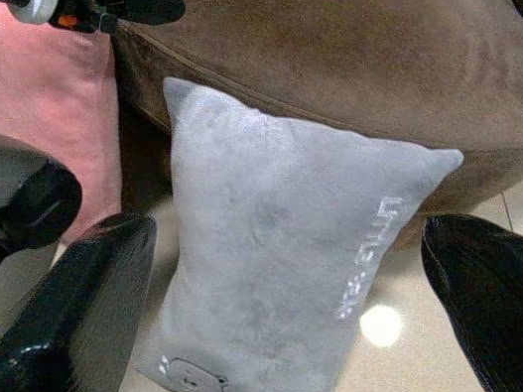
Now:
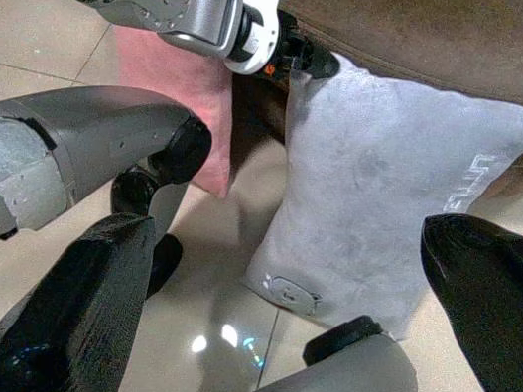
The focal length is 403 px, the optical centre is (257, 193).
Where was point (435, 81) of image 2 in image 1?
[332, 122]
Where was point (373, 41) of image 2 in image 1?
[265, 79]
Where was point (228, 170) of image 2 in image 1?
hidden
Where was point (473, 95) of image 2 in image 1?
[373, 136]
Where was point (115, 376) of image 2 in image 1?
on the gripper
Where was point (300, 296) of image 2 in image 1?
[203, 380]
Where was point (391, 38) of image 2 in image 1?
[284, 76]
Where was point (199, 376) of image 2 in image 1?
out of view
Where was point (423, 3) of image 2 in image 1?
[314, 42]
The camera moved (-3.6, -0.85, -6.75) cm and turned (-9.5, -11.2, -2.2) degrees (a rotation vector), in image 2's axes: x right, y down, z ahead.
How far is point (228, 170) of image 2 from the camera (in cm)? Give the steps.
Match in image 1: hidden, so can't triangulate
Estimated depth ~ 72.8 cm
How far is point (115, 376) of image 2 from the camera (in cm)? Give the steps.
Match in image 1: it moves with the camera, so can't triangulate
Estimated depth ~ 7.8 cm
